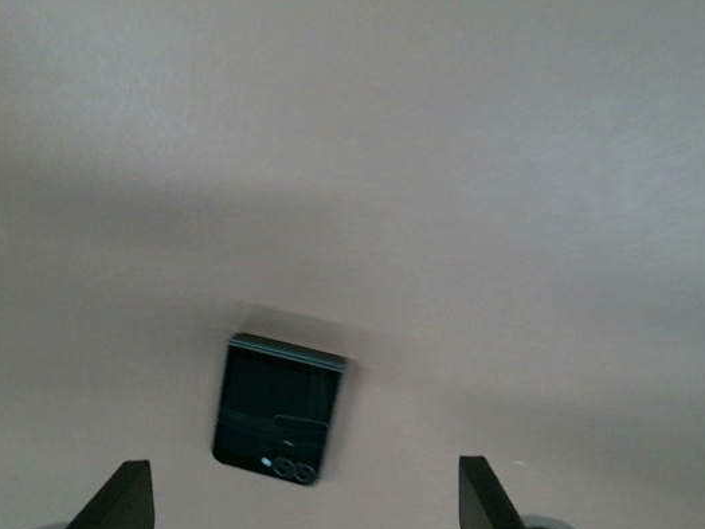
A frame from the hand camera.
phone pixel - (275, 410)
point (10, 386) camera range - 341 mm
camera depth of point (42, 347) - 334 mm
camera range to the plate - Not in the image
